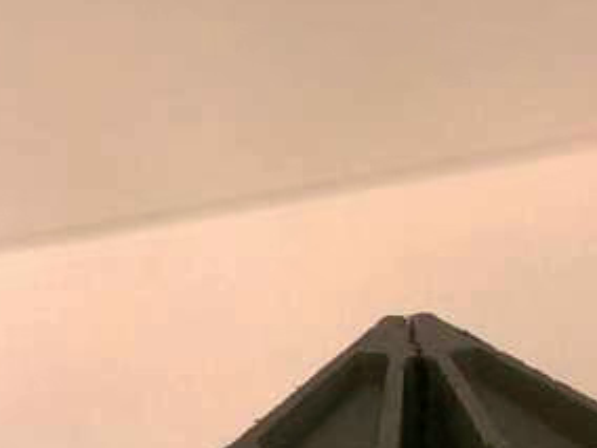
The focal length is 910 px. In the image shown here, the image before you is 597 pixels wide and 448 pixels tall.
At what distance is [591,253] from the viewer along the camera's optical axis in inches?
24.30

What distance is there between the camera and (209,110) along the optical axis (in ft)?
1.957

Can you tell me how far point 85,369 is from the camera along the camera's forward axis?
561mm

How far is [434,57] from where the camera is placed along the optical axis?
61.2 cm

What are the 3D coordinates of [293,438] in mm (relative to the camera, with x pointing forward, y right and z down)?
(96, 0, 22)

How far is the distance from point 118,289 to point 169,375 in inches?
3.21

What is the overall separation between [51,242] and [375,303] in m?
0.228

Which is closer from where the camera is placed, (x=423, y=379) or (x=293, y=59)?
(x=423, y=379)

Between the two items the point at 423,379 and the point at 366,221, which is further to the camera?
the point at 366,221

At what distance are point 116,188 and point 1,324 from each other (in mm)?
114

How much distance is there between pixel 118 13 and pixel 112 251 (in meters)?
0.173

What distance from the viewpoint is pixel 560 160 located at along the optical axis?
0.689 metres

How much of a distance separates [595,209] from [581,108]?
82 mm

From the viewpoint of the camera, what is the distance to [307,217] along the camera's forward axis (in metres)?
0.654

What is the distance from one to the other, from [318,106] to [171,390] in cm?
21.0

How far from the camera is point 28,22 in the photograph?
0.526m

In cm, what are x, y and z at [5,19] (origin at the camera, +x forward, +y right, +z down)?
(52.3, -16.6, -11.6)

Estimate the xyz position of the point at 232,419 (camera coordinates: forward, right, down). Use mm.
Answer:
(529, -37, 112)

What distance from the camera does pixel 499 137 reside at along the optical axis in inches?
26.53

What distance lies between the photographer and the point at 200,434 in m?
0.523
